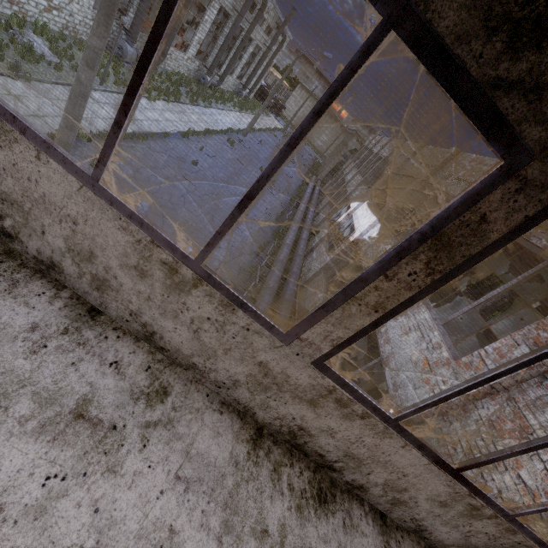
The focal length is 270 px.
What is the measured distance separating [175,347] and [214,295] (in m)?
0.61

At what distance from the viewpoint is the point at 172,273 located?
1.71 meters

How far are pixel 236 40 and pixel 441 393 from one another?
42181 millimetres

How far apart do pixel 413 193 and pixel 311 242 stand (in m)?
9.33

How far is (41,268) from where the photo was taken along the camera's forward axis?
1907mm

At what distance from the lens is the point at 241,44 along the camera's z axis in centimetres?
3159

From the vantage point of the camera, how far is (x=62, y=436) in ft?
4.71

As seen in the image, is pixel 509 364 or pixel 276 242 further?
pixel 276 242

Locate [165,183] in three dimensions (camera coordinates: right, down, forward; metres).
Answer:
(-5.03, -4.20, 12.73)

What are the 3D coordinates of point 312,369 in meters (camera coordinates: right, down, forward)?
(0.27, 0.65, 1.86)

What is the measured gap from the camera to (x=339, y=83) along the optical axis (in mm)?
1111

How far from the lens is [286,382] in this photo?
6.47 ft

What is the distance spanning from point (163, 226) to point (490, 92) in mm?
10969

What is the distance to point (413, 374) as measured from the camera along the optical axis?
515 centimetres

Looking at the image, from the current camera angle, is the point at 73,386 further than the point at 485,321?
No

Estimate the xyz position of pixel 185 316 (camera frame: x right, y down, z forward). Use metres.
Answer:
(-0.60, 0.29, 1.86)

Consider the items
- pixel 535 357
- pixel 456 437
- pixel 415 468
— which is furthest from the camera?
pixel 456 437

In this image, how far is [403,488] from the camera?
2297 mm

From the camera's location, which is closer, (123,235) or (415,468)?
(123,235)

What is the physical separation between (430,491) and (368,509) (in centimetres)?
58

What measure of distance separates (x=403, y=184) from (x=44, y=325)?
4006 cm

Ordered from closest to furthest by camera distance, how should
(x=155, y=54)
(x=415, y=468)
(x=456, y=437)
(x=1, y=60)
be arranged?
(x=155, y=54) < (x=415, y=468) < (x=456, y=437) < (x=1, y=60)

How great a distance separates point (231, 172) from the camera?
19.4 meters
